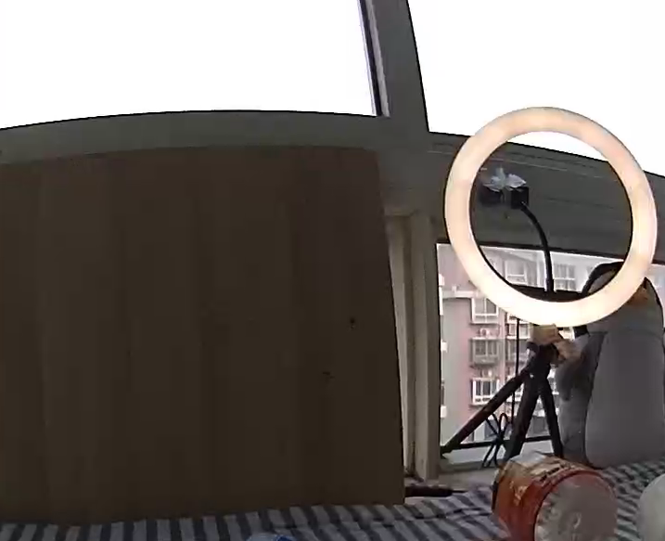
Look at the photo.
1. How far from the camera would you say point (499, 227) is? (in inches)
~29.5 inches
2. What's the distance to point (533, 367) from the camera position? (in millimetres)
~705 millimetres
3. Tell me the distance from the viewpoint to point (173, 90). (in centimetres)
~71.8 centimetres
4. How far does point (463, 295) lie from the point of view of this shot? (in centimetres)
~79.0 centimetres
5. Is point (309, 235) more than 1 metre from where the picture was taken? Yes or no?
no
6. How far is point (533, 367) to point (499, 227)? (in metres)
~0.187 metres
